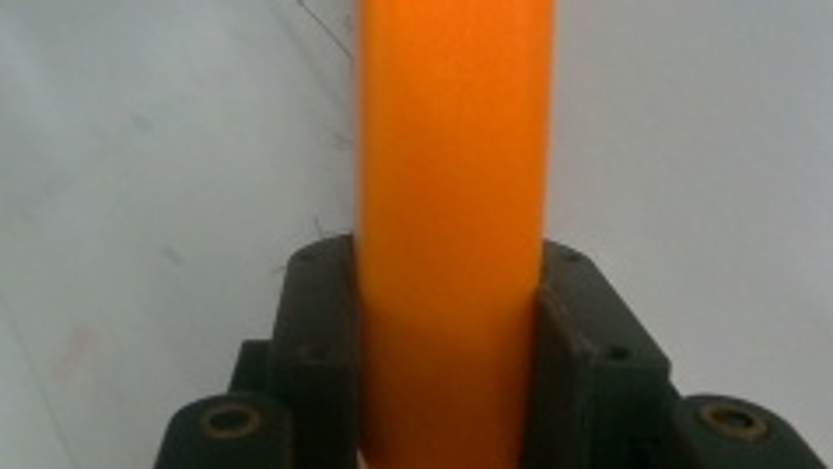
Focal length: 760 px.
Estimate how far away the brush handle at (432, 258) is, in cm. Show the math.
True size ≈ 2.2 cm
Edge pixels: (355, 258), (540, 258)
Size in the image = 540 - 355 = 185 px
Depth = focal length × true size / size in the image = 760 × 2.2 / 185 = 9.0 cm
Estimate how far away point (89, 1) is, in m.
0.20
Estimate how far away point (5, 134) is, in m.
0.19
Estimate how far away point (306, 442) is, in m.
0.08
